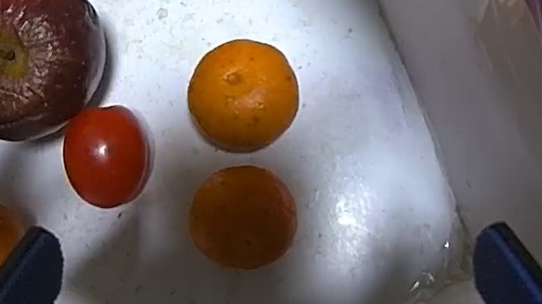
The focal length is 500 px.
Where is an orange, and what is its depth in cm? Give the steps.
Pixel: (241, 97)
Edge pixels: (195, 122), (291, 67)
Apparent size = sqrt((291 - 195)**2 + (122 - 67)**2) = 111 px
True size ~ 4.2 cm
Depth = focal length * true size / apparent size = 500 * 4.2 / 111 = 18.9 cm
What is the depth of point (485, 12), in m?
0.130
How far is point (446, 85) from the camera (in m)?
0.173
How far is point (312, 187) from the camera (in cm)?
20.3
